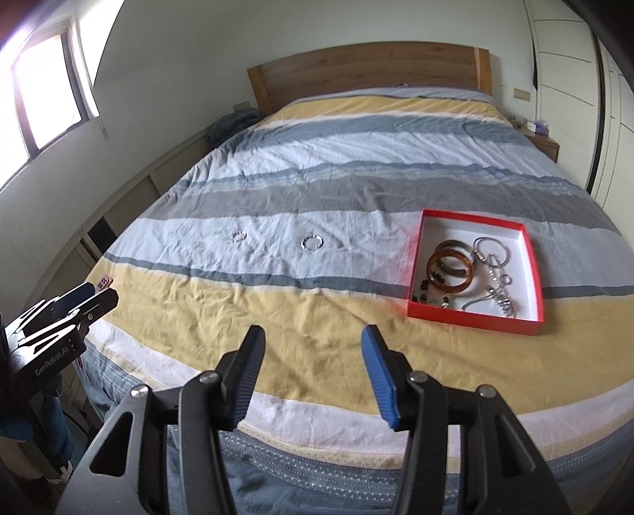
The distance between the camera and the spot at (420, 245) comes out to thirty-eight centimetres.
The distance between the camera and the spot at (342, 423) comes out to twenty-three centimetres.
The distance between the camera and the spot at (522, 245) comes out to thirty-one centimetres.
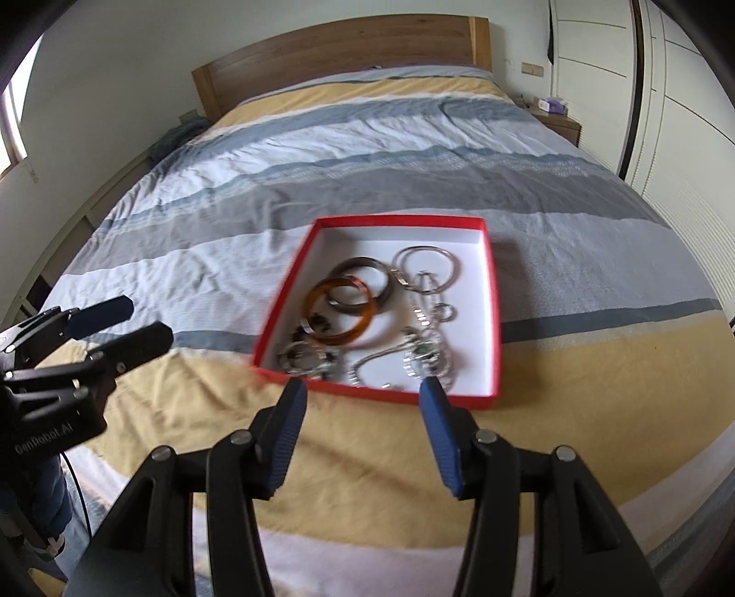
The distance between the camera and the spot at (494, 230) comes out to thirty-two centimetres.
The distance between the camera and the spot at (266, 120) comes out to one hundred one centimetres.
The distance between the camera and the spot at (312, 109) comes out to ninety-seven centimetres.
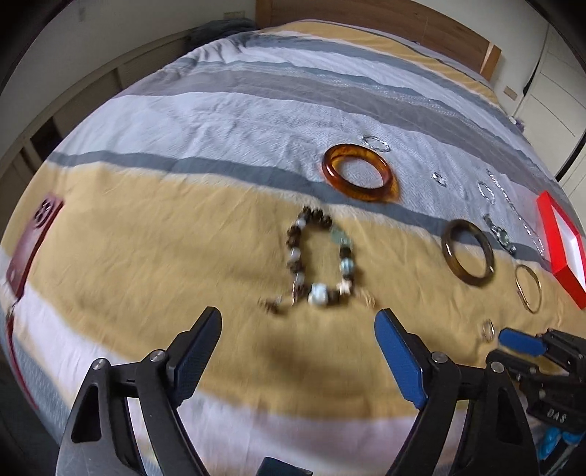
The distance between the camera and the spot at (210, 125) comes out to twenty-four centimetres.
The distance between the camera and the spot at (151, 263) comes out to fifteen centimetres.
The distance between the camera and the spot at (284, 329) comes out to fourteen centimetres.
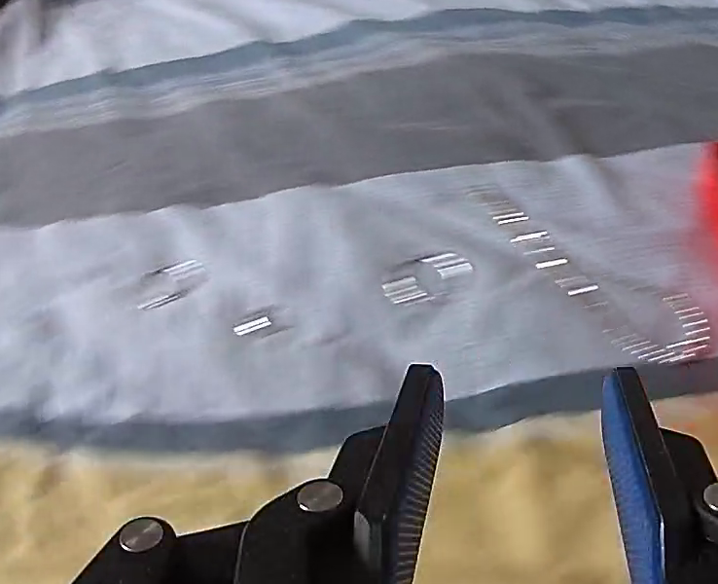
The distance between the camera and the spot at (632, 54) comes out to forty-nine centimetres.
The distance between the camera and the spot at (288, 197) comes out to forty-four centimetres.
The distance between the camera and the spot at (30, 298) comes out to forty-two centimetres.
